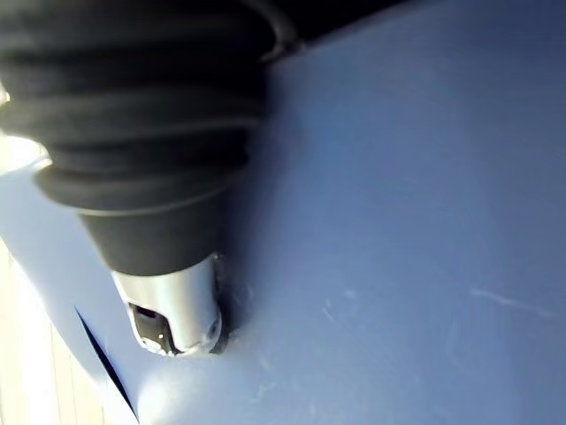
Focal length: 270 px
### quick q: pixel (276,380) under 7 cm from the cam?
no

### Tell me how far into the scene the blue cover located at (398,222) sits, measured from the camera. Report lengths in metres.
about 0.055 m

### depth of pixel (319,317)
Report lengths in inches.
about 2.8 in

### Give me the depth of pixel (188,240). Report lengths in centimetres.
about 7.4 cm

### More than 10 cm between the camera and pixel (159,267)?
no

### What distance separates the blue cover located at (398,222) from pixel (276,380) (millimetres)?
about 85 mm

